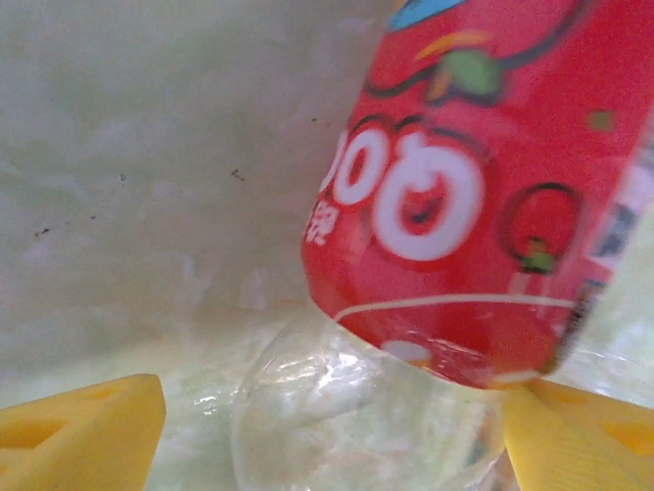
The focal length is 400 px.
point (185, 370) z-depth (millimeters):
114
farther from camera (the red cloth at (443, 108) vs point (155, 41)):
Not in the image.
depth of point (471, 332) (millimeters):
61
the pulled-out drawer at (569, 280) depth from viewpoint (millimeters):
Not found.
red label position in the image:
(460, 184)
